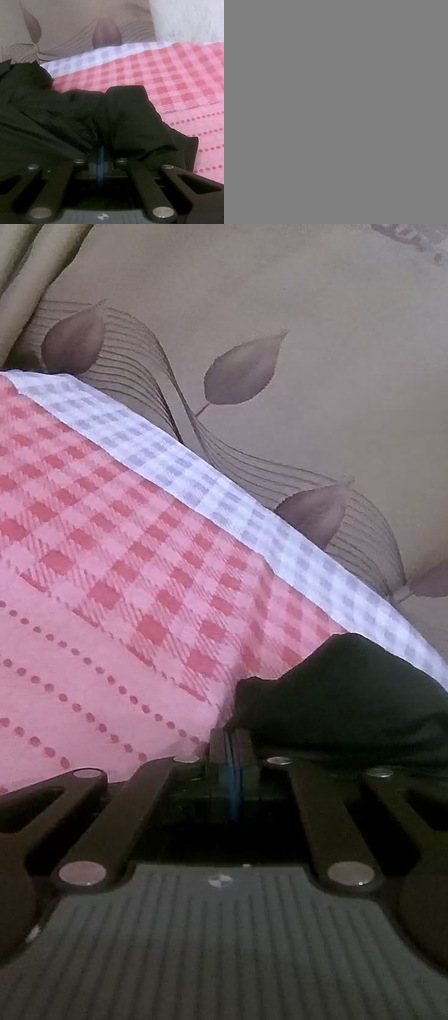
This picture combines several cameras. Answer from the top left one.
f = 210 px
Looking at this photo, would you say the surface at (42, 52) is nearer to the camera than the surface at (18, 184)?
No
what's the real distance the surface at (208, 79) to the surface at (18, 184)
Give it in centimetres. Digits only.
24.1
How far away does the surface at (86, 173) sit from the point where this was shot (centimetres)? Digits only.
9.5
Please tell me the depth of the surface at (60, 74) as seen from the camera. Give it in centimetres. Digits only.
36.1
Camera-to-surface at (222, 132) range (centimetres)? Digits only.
17.6
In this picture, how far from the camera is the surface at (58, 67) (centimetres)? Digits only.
37.5
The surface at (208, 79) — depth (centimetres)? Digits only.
23.9
